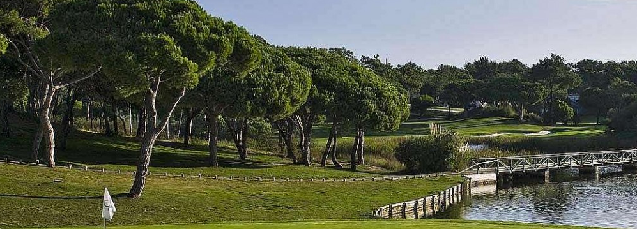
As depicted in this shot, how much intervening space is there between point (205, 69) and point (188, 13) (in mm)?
2997

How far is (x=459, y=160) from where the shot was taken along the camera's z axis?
7078cm

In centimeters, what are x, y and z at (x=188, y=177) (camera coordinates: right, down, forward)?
(-813, 403, 5124)

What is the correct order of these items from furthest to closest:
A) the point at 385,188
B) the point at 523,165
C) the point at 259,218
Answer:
the point at 523,165
the point at 385,188
the point at 259,218

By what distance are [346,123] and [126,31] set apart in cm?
3085

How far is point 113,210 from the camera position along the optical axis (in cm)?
1712

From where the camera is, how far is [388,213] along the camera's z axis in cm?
4625

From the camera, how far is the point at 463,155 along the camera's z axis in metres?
72.9

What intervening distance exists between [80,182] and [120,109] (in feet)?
127

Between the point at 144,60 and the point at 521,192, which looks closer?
the point at 144,60

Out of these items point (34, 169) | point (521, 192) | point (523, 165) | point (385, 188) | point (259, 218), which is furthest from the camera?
point (523, 165)

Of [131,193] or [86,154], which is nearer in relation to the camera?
[131,193]

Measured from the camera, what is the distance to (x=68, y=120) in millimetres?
64343

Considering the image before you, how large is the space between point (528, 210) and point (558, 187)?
18023 mm

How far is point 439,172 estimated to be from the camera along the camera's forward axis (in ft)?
226

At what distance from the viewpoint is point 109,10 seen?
42411 mm

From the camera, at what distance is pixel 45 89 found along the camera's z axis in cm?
5065

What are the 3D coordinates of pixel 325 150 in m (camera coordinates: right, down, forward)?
(0.71, 3.34, 72.67)

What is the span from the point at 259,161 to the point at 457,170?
17694 mm

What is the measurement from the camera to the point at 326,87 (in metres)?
68.2

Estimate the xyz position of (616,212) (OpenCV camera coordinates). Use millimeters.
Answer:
(18806, 6162, 48191)

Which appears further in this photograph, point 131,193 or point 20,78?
point 20,78

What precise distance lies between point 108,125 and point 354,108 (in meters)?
24.4
